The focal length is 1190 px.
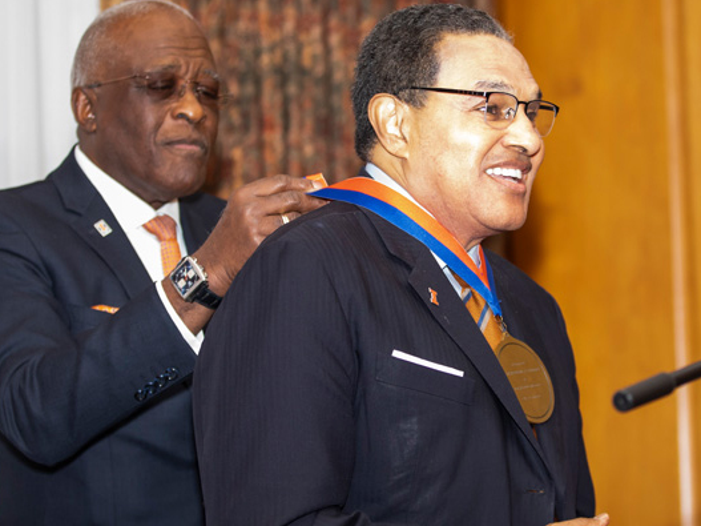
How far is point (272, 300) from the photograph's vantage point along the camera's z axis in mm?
1701

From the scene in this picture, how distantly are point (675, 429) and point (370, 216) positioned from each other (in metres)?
1.99

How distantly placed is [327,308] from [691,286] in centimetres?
217

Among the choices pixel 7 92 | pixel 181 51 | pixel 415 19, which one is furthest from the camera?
pixel 7 92

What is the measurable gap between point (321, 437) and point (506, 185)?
587 millimetres

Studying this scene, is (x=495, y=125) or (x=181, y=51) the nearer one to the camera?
(x=495, y=125)

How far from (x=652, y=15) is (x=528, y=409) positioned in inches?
87.8

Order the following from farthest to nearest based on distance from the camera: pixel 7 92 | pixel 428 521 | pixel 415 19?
1. pixel 7 92
2. pixel 415 19
3. pixel 428 521

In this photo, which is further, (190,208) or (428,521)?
(190,208)

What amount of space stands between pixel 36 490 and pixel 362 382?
92 cm

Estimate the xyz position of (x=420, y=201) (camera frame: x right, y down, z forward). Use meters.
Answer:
(0.12, -0.10, 2.00)

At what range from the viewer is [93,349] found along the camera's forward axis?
213 cm

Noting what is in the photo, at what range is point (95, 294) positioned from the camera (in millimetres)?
2436

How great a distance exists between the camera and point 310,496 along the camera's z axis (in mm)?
1578

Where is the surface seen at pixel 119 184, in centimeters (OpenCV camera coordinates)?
(-50, -17, 262)

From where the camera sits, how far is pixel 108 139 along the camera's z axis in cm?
261

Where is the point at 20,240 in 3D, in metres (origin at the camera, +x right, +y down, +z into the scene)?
(-0.65, -0.04, 2.42)

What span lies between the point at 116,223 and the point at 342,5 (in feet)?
4.62

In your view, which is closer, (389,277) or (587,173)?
(389,277)

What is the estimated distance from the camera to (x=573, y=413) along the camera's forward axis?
82.6 inches

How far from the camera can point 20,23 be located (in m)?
3.36

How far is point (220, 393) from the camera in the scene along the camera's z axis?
1679mm

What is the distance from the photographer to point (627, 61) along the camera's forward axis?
377 centimetres
